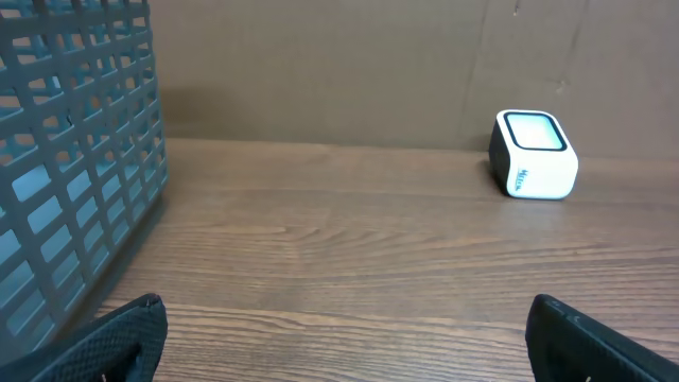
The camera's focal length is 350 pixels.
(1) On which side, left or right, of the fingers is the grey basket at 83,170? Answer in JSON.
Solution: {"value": "left"}
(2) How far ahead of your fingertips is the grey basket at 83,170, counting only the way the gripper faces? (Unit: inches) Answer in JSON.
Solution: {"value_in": 6.3}
